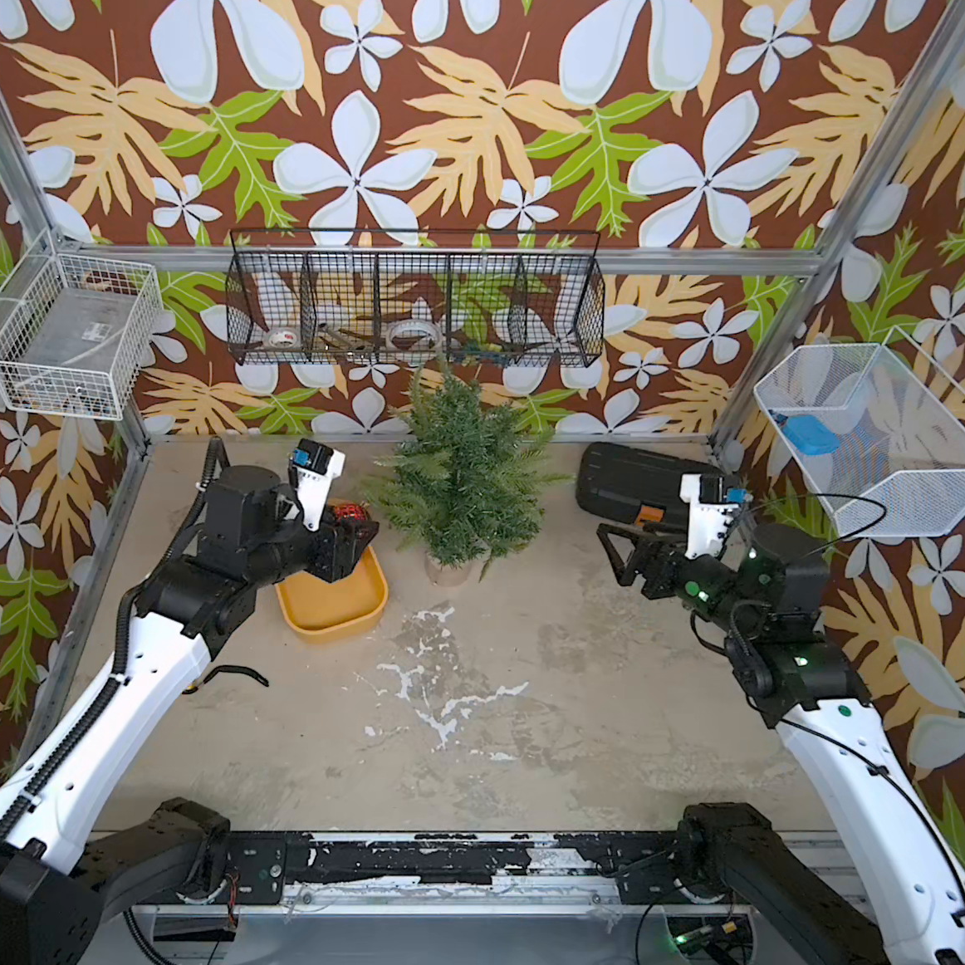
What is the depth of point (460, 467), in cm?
81.0
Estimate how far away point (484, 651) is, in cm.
95.3
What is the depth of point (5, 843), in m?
0.388
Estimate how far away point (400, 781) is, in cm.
82.6
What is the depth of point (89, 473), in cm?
108.9
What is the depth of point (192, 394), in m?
1.184
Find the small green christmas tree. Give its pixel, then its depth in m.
(453, 448), 0.780 m
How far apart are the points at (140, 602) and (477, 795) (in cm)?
54.0
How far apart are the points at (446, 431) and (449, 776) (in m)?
0.469
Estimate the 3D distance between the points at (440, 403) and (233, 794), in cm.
58.5
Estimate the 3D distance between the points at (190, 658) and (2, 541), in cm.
52.7
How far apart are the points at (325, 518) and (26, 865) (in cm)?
37.4
